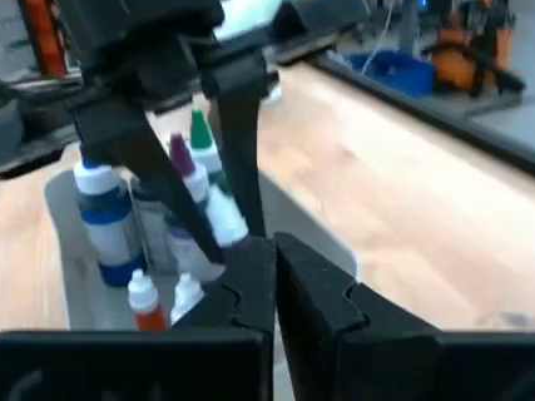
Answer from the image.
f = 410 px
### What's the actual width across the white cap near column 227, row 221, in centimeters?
1.4 cm

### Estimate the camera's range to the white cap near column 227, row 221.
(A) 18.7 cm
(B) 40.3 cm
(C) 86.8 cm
(A)

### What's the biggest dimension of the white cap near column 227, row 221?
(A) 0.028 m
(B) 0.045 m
(A)

